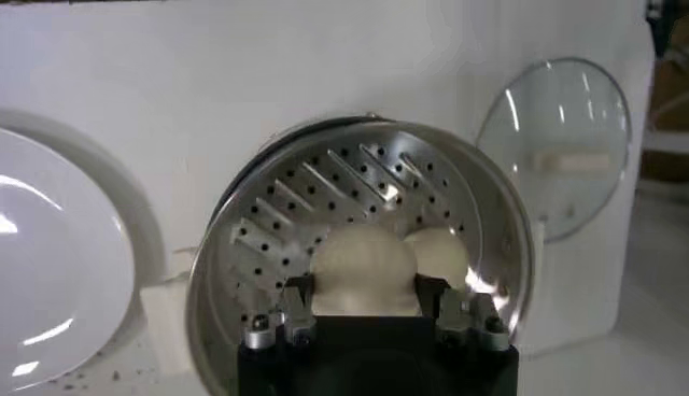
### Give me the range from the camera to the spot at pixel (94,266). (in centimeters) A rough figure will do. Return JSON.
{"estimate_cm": 42}

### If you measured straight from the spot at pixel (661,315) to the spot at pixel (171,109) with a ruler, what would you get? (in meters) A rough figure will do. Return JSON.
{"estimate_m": 0.98}

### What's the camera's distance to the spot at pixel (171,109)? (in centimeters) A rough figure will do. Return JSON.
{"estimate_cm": 41}

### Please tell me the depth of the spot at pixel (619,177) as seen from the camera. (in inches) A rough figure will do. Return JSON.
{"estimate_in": 23}

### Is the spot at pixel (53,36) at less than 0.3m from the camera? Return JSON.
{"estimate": false}

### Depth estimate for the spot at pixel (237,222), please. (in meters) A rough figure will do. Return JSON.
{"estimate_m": 0.31}

